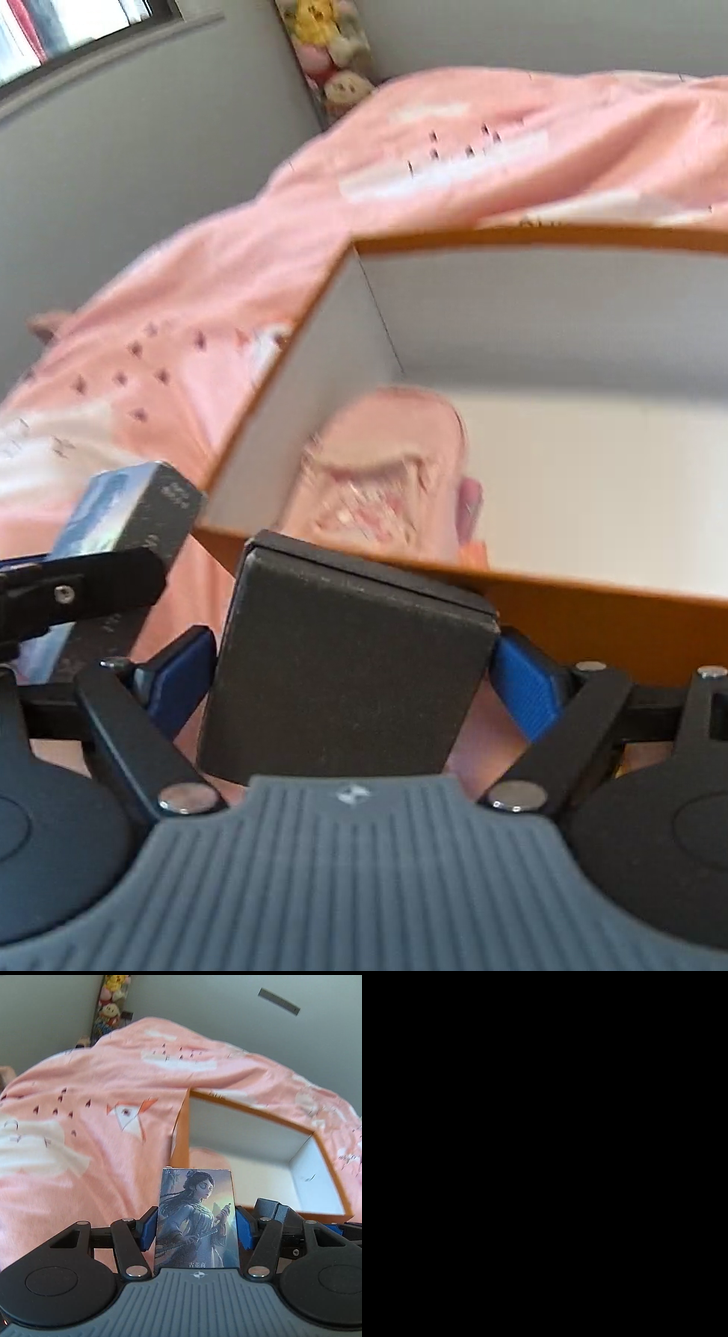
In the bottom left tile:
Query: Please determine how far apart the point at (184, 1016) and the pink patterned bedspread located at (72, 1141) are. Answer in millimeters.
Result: 1910
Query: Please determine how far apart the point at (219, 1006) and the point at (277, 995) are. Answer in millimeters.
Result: 573
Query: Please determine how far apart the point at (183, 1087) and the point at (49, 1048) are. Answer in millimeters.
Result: 1411
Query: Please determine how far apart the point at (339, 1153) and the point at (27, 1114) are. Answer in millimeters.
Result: 915
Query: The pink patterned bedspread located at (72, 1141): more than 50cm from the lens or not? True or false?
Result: false
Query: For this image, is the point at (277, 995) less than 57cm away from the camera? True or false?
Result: false
